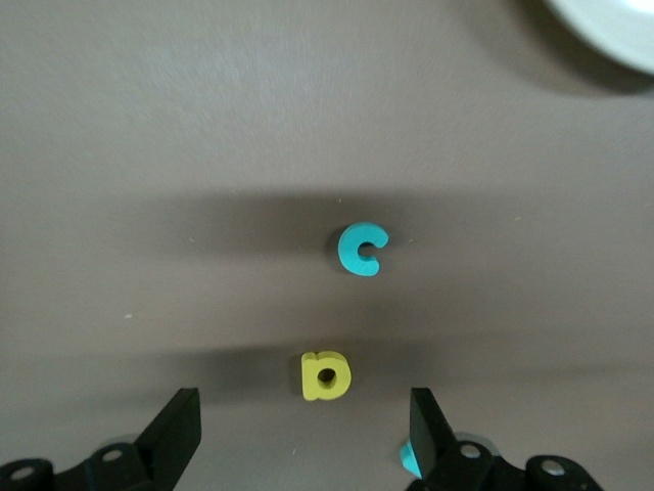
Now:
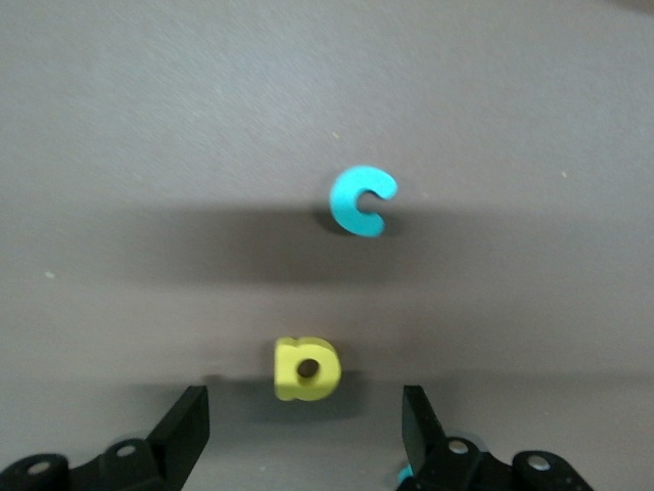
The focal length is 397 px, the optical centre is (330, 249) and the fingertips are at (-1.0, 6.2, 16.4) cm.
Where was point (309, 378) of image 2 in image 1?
[327, 382]
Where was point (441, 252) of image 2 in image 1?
[425, 283]
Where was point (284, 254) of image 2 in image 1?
[304, 290]
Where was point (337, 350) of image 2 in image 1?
[348, 359]
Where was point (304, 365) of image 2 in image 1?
[323, 373]
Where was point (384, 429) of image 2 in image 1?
[388, 410]
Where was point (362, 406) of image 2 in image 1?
[369, 392]
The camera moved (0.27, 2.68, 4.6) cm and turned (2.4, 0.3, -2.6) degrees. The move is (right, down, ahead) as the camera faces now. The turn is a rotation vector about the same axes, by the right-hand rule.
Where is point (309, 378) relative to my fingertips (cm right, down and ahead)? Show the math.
Match in image 1: (327, 382)
Lens distortion: small
With the camera's turn undone = (327, 382) rotated by (-2.4, -0.3, 2.6) degrees = (318, 400)
Shift in y = 400 - 378 = 22 px
Pixels from centre = 400 - 249 = 151 px
Depth = (focal length * move down - pixels from centre * move ahead) / shift = (397 * 2.68 - 151 * 4.6) / 22 = (1063.96 - 694.6) / 22 = 369.36 / 22 = 16.8 cm
Right of the camera = (x - centre x) * depth / focal length = (309 - 330) * 16.8 / 397 = -0.9 cm
Down from the camera = (y - centre y) * depth / focal length = (378 - 249) * 16.8 / 397 = 5.5 cm
From the fingertips = (right, down, depth) - fingertips = (-0.9, 5.5, 16.8) - (-1.0, 6.2, 16.4) = (0.1, -0.7, 0.4) cm
Between the fingers? yes
